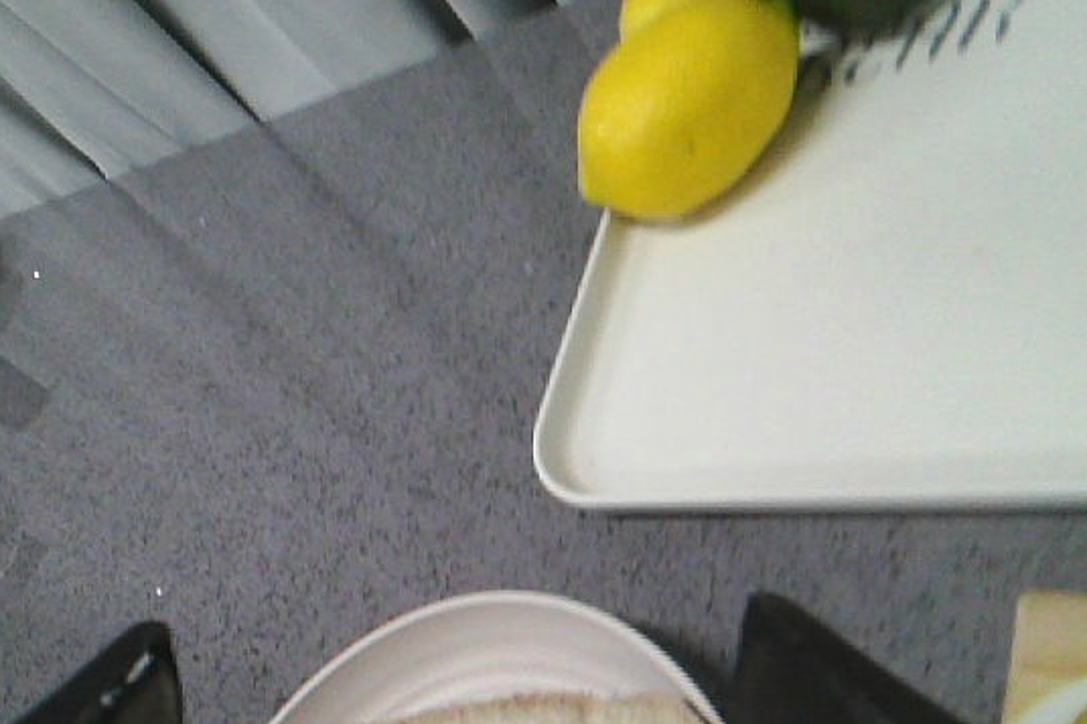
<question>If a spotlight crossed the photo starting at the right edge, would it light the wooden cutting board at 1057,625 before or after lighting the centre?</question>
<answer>before</answer>
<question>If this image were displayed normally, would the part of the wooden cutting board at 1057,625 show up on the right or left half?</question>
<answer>right</answer>
